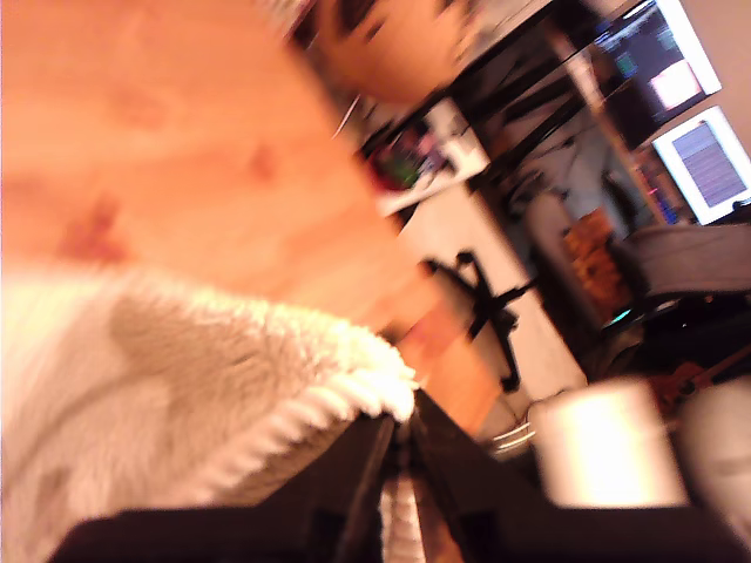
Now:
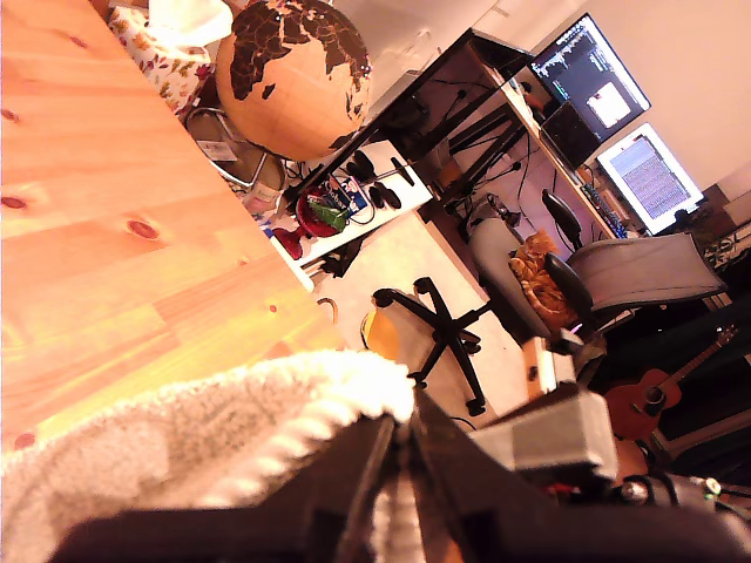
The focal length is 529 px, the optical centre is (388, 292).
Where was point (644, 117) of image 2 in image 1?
[712, 100]
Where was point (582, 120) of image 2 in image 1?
[643, 99]
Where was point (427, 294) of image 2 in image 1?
[469, 268]
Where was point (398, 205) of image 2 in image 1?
[457, 171]
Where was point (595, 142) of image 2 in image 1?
[655, 123]
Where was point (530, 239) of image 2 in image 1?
[586, 219]
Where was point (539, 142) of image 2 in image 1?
[597, 118]
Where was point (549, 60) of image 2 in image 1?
[615, 35]
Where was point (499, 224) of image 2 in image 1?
[551, 201]
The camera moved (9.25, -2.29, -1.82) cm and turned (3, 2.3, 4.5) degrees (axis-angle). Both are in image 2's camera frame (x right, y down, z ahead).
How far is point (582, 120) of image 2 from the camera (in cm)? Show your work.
Match in image 1: (643, 99)
Lens distortion: small
Without the rotation = (643, 99) rotated by (-3, -2.3, -4.5) degrees = (599, 115)
Parallax in x = 599 - 582 = 17 px
Pixels from centre = 599 - 388 = 211 px
Depth = (focal length * move right - pixels from centre * move ahead) / parallax = (529 * 9.25 - 211 * (-1.82)) / 17 = (4893.25 - (-384.02)) / 17 = 5277.27 / 17 = 310.4 cm
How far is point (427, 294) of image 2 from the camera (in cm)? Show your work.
Match in image 1: (469, 268)
Lens distortion: small
Without the rotation = (469, 268) rotated by (-3, -2.3, -4.5) degrees = (446, 290)
Parallax in x = 446 - 427 = 19 px
Pixels from centre = 446 - 388 = 58 px
Depth = (focal length * move right - pixels from centre * move ahead) / parallax = (529 * 9.25 - 58 * (-1.82)) / 19 = (4893.25 - (-105.56)) / 19 = 4998.81 / 19 = 263.1 cm
